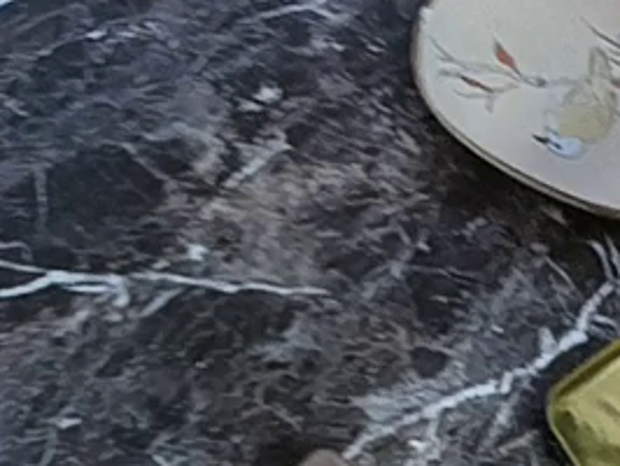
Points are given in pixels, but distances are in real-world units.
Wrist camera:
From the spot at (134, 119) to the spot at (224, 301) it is 12.0 cm.
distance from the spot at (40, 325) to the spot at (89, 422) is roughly 5.3 cm
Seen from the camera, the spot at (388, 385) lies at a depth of 34.0 cm.
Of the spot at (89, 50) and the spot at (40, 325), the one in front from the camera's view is the spot at (40, 325).
